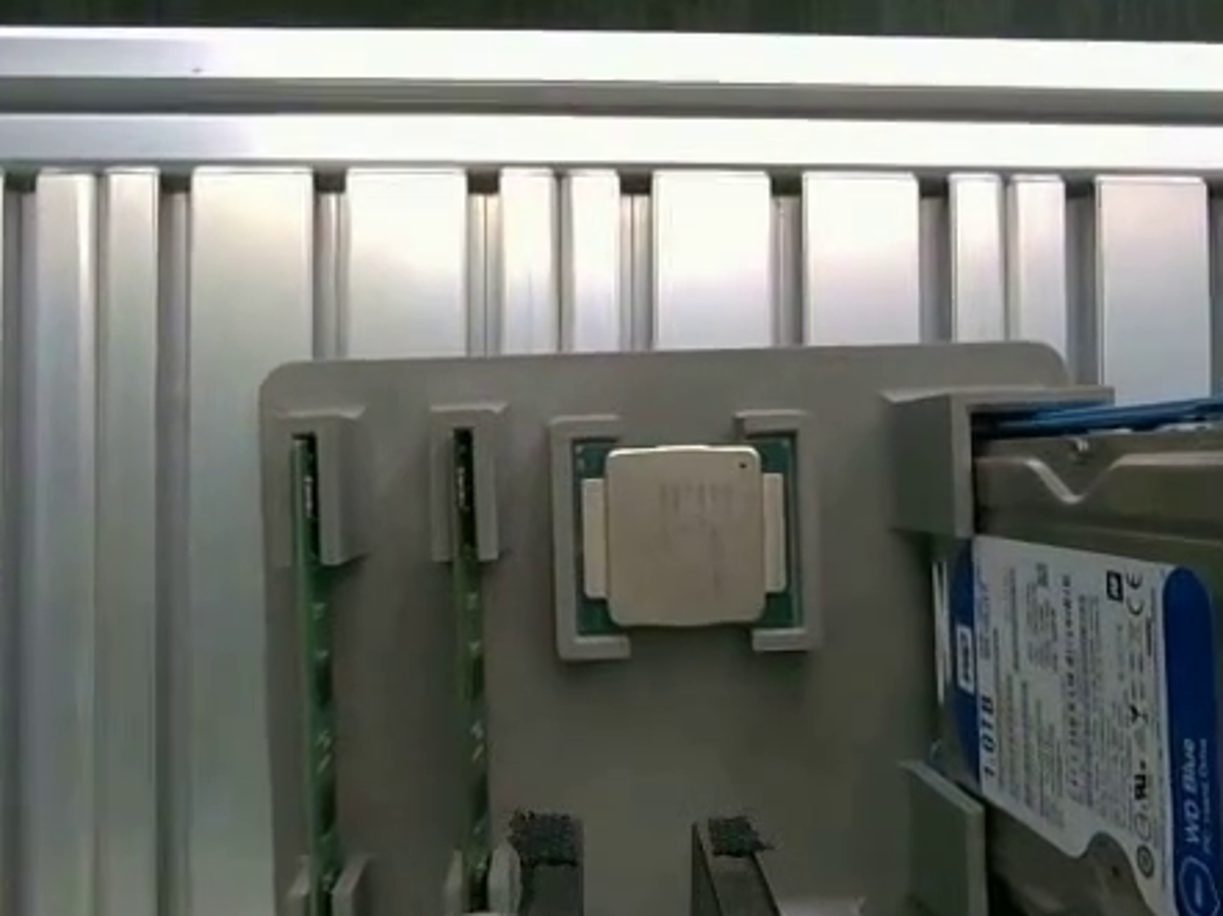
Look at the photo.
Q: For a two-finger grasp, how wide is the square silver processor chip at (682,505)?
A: 3.7 centimetres
